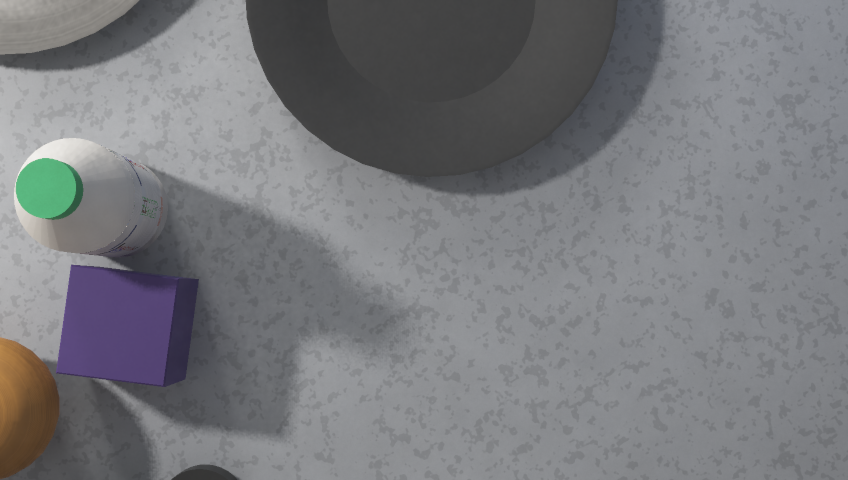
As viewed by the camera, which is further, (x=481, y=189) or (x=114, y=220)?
(x=481, y=189)

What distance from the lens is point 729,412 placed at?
2.416 ft

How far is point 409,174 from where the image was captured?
28.26 inches

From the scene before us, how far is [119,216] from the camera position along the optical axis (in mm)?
638

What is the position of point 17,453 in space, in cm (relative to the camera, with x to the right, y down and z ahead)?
(-22.7, 11.9, 67.4)

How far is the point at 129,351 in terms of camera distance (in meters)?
0.676

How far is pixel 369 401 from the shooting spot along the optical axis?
73.6cm

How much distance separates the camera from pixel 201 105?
743 mm

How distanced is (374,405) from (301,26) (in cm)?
23.5

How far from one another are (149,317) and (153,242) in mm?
77

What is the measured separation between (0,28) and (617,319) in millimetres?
414

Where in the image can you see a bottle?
[89, 200]

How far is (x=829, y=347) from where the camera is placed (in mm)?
738

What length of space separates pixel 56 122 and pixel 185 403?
0.190 meters

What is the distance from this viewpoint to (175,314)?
68.0 cm

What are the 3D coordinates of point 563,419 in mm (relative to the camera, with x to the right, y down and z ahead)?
(85, 110, 736)

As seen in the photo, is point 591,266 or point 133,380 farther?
point 591,266
